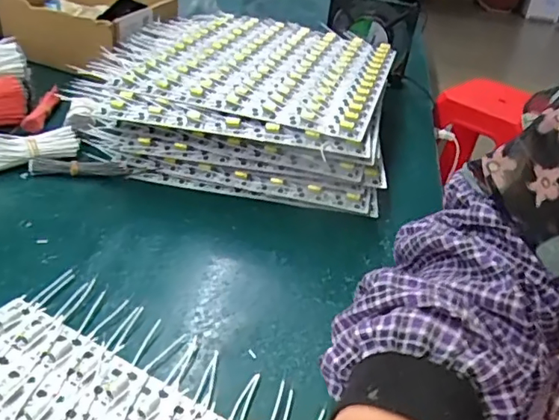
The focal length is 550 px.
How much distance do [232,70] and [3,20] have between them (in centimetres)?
41.8

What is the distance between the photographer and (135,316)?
35.9cm

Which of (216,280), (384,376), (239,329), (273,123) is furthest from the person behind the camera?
(273,123)

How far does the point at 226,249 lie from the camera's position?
44.2 centimetres

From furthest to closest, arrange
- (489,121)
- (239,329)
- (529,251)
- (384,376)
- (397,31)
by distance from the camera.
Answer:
(489,121)
(397,31)
(239,329)
(529,251)
(384,376)

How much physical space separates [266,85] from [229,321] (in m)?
0.246

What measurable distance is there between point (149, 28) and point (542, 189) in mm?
521

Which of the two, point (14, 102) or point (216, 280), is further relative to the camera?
point (14, 102)

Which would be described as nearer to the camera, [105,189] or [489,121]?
[105,189]

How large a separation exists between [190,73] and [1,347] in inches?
12.30

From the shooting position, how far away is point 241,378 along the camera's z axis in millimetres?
332

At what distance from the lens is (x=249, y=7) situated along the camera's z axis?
1.437 m

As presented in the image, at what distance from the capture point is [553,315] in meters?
0.321

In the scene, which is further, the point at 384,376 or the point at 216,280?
the point at 216,280

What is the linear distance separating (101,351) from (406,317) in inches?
7.19

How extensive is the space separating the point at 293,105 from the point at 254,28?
9.19 inches

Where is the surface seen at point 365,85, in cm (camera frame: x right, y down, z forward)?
(8.7, -12.6, 55.9)

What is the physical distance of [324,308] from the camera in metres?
0.395

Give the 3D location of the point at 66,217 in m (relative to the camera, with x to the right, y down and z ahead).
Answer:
(-0.177, 0.006, 0.453)

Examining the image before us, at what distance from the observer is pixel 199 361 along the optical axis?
13.17 inches

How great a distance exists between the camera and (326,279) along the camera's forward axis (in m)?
0.423

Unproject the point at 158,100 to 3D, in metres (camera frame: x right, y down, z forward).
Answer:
(-0.110, -0.099, 0.492)

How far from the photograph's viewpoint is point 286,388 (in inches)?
12.86
